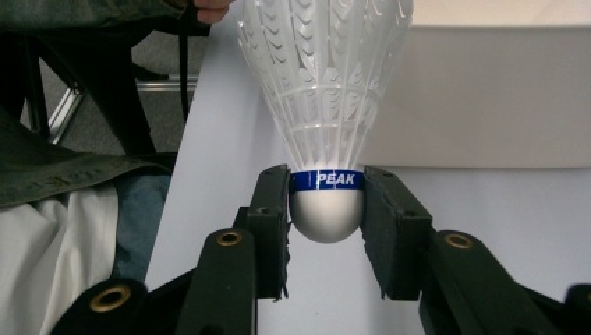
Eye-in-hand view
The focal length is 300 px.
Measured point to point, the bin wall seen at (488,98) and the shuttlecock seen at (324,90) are 149 mm apart.
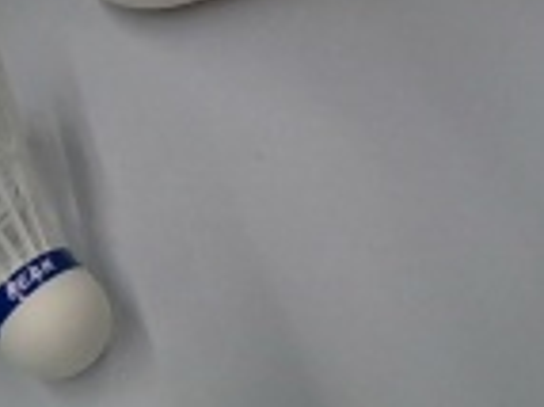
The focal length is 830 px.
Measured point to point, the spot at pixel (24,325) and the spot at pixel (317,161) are 87 mm apart.
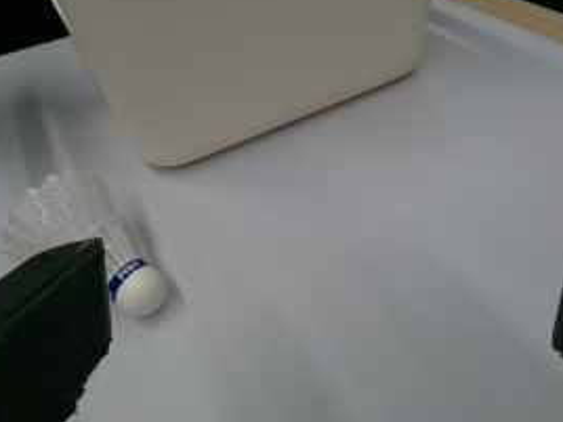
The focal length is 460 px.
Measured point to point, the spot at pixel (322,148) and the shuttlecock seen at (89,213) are 160 mm apart.
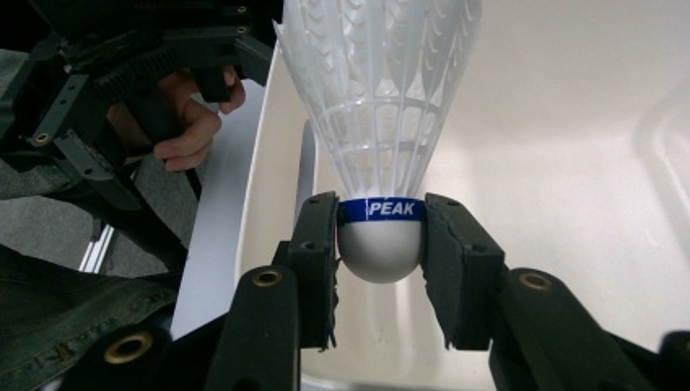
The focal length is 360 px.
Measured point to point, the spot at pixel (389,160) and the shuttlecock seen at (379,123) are 9 mm apart.
